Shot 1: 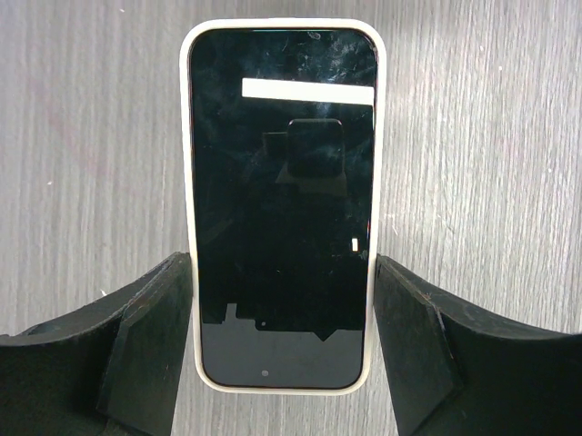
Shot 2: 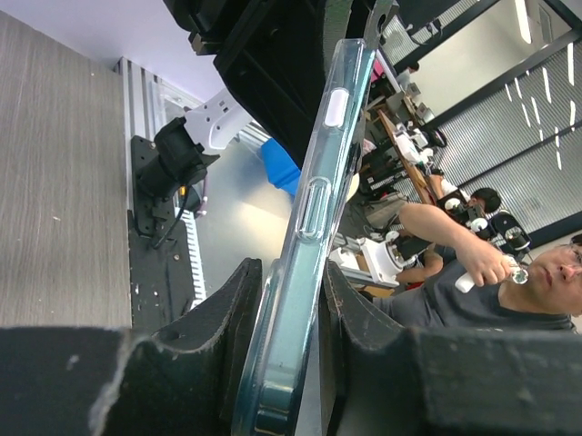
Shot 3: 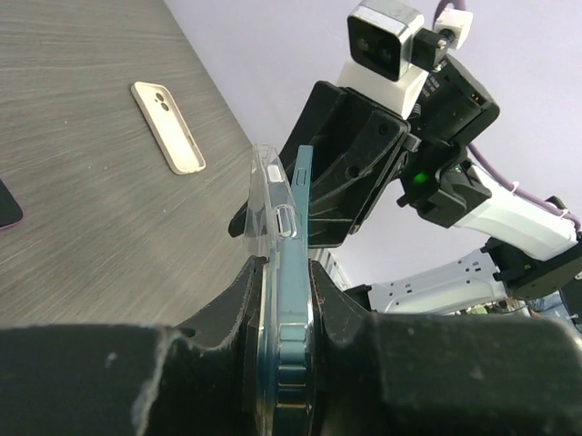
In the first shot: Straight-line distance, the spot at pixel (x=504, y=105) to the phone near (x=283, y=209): 19.0 centimetres.
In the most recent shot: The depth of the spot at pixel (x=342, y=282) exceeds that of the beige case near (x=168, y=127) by 37.4 centimetres.
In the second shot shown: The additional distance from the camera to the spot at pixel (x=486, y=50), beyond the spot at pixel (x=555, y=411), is 420.7 centimetres.
